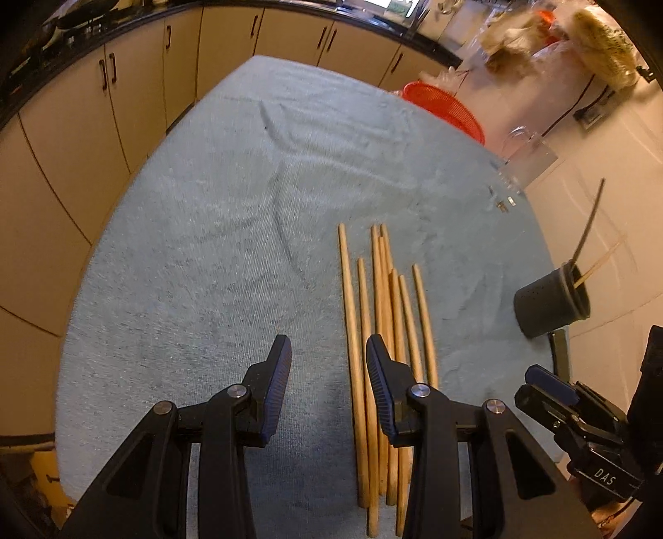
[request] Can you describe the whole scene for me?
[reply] A table covered with a blue-grey cloth stands in a kitchen, with a bunch of thin wooden sticks lying on it near the black gripper jaws. A dark cup holding a couple of sticks and a red basket are on the right side. Cream cabinets with a dark countertop run along the back and left.
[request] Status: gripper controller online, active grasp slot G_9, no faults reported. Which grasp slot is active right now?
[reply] G_9
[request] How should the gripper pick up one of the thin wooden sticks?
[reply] Grip it gently across its middle.
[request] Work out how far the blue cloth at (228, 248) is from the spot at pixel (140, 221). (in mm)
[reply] ~86 mm
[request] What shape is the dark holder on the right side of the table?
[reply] It is a cylinder, like a small cup.
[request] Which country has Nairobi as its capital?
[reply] Kenya
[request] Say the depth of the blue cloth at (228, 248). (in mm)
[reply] ~188 mm
